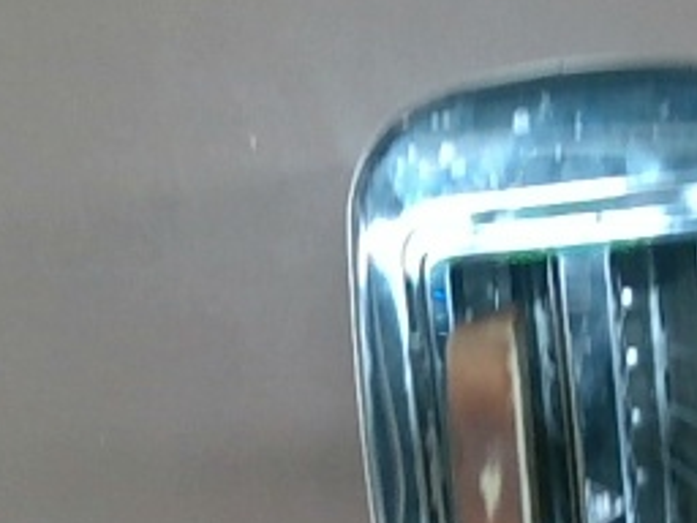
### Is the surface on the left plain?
Yes, it's plain

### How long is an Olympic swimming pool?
50 metres

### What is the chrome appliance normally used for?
It is used to brown slices of bread with heat.

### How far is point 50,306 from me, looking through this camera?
About 54.2 cm

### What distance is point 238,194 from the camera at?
About 53.6 cm

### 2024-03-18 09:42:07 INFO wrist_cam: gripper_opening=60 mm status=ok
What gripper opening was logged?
60 mm

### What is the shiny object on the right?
A toaster

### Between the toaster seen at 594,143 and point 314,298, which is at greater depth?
Point 314,298

